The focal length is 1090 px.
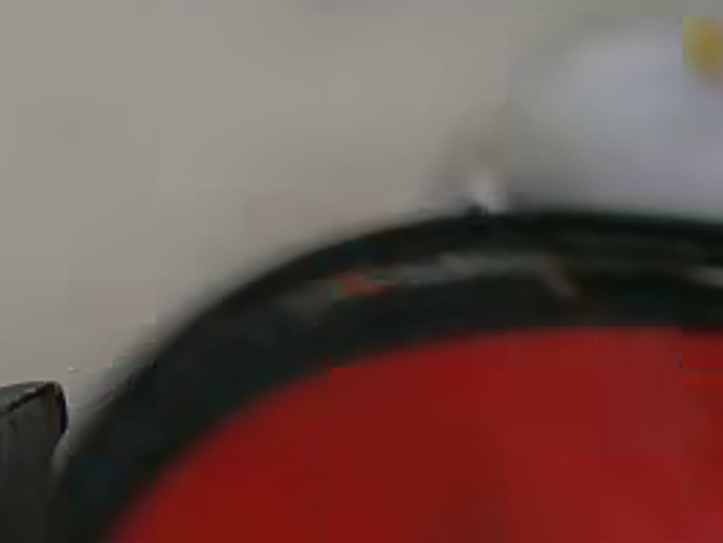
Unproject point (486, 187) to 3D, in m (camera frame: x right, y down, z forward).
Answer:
(0.028, -0.018, 0.248)

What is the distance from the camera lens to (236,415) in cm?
19.8

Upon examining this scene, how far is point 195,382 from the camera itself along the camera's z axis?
0.665ft

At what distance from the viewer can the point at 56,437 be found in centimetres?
10.1

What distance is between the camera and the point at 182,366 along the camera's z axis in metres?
0.205

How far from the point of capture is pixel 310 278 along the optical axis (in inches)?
8.48

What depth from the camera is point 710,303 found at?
0.205 meters

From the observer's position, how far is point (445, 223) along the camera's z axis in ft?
0.724

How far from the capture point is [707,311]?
0.204 metres

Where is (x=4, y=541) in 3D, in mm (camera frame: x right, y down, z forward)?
(-28, 21, 83)

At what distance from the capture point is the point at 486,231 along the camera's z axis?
0.717 feet
